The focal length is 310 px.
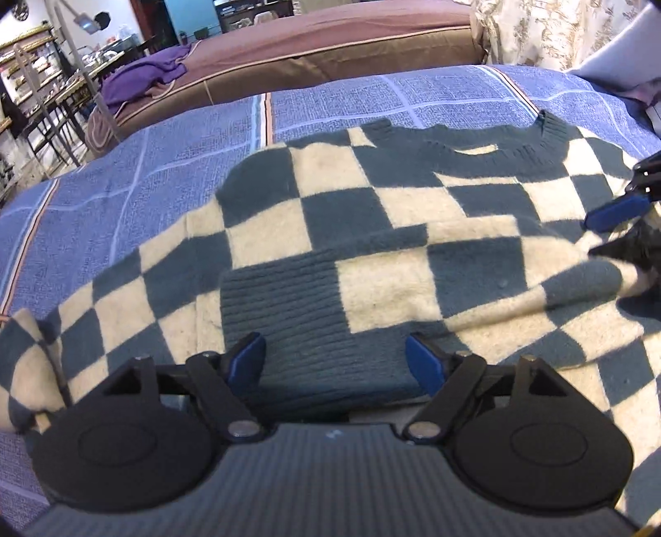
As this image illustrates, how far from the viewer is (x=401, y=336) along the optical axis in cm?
15.0

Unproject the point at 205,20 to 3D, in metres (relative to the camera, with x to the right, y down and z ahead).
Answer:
(-1.846, -3.528, 3.069)

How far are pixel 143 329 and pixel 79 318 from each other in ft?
0.28

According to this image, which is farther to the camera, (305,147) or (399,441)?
(305,147)

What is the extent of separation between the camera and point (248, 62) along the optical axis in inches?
23.74

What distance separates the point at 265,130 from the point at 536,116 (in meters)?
0.31

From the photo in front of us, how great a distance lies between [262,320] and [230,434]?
0.353 ft

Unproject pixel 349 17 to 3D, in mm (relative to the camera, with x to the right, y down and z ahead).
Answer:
(47, -750, 700)

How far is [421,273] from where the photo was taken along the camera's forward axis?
16.6 cm

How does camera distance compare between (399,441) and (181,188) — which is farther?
(181,188)

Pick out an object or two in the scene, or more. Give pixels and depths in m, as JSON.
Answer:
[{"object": "purple garment", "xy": [141, 79], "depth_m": 0.571}, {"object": "blue bedspread", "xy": [145, 165], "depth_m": 0.296}, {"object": "brown mattress", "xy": [331, 46], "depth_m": 0.625}]

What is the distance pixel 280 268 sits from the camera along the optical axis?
0.18 metres

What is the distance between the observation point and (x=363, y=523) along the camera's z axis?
35 millimetres

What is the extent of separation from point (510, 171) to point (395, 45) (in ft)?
2.18

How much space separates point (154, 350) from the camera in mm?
161

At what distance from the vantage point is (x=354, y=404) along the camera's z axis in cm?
13.5

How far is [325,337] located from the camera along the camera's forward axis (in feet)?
0.51
